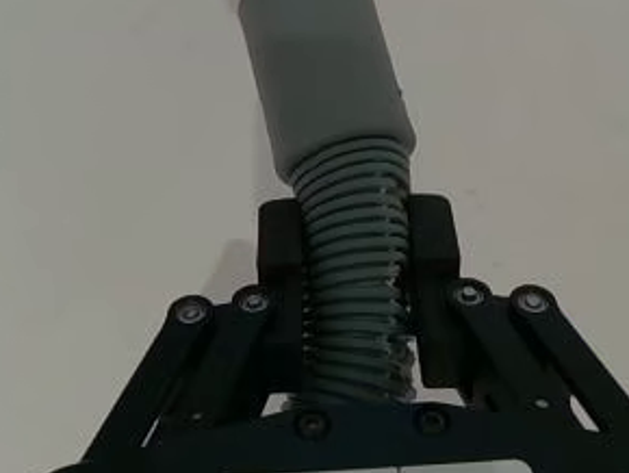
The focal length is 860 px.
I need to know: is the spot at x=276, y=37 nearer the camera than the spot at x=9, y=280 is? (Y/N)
Y
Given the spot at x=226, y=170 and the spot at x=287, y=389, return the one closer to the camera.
the spot at x=287, y=389
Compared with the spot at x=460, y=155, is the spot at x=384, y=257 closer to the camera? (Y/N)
Y
